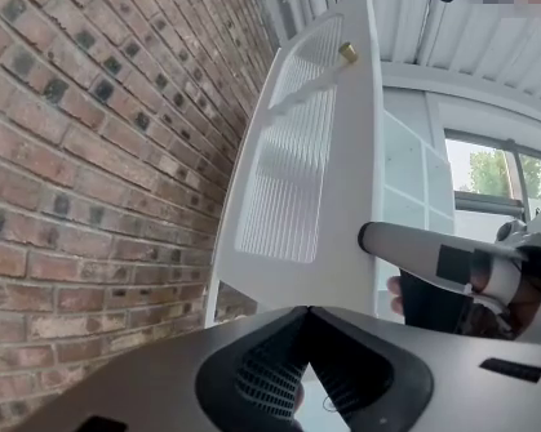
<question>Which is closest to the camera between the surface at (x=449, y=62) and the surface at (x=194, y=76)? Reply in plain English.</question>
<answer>The surface at (x=194, y=76) is nearer.</answer>
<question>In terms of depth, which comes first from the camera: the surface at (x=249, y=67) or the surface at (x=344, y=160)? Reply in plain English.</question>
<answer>The surface at (x=344, y=160) is the nearer one.</answer>
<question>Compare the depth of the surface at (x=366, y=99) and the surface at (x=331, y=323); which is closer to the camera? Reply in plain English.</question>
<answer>The surface at (x=331, y=323) is closest.</answer>
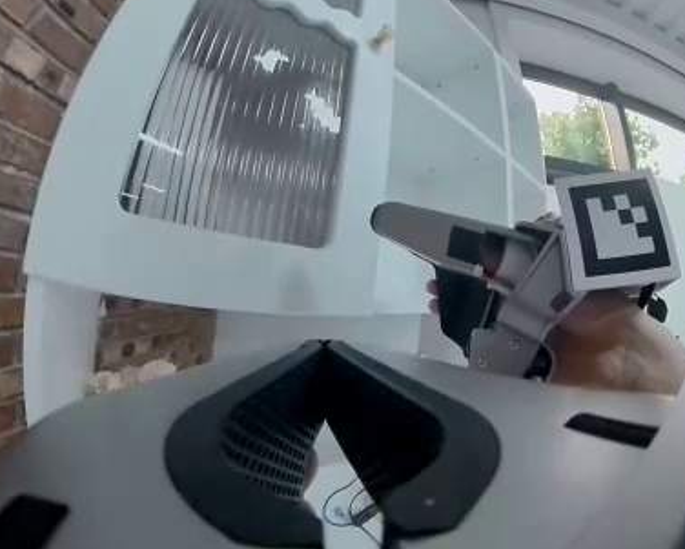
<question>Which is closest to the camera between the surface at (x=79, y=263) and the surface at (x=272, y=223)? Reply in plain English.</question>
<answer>The surface at (x=79, y=263) is nearer.</answer>
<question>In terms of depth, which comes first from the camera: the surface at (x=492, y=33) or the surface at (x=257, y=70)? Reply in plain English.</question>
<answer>The surface at (x=257, y=70) is the nearer one.</answer>
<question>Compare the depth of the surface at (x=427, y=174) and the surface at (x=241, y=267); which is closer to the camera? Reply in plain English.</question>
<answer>The surface at (x=241, y=267) is closest.</answer>
